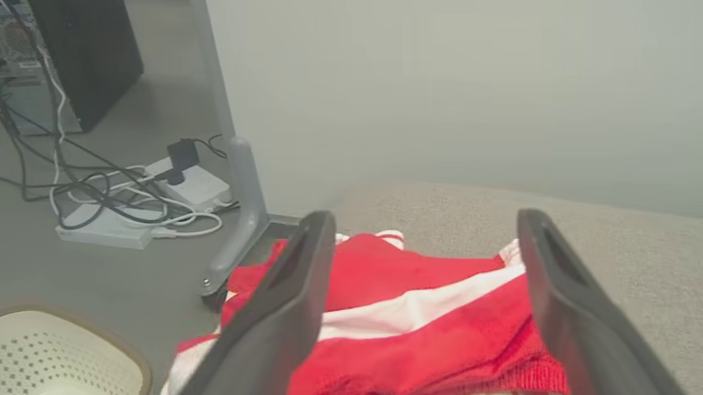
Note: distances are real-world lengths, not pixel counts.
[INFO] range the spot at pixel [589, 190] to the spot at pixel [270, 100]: 52.9 centimeters.
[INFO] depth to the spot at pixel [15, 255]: 102.7 centimeters.
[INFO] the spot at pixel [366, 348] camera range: 21.1 centimeters.
